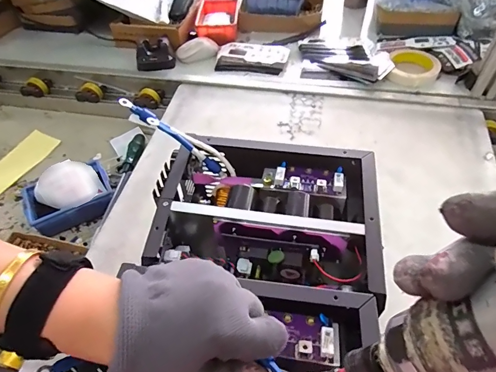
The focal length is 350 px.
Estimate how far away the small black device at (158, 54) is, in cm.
80.7
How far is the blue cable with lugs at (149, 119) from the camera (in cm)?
42.3
